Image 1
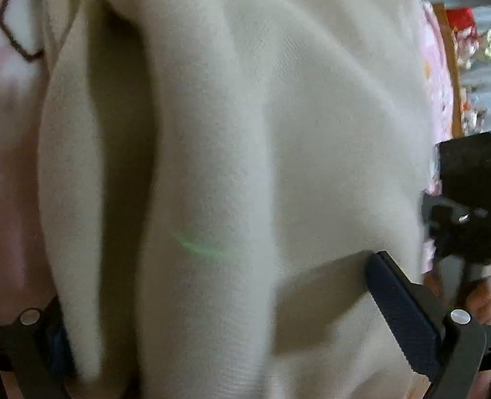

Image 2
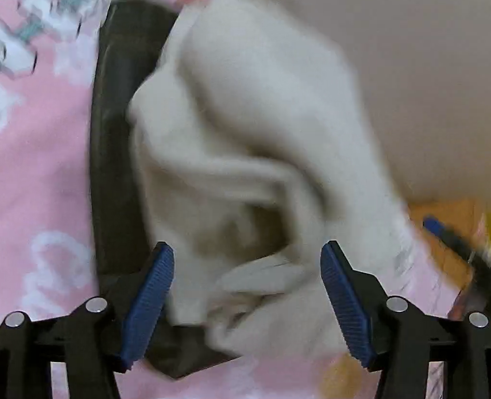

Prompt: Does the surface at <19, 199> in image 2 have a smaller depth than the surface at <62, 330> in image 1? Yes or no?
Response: no

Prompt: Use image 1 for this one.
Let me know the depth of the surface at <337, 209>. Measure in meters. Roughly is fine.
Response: 0.11 m

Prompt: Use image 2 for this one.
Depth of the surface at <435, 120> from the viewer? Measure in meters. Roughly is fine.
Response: 0.99 m

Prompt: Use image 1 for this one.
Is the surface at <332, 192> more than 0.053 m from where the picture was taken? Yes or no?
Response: yes

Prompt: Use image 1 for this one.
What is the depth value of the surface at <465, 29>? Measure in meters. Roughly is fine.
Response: 1.41 m

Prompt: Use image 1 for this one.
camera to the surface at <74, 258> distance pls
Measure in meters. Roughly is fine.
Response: 0.07 m

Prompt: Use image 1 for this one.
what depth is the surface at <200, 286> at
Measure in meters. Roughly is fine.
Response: 0.07 m

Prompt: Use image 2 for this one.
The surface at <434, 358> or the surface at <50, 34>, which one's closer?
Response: the surface at <434, 358>

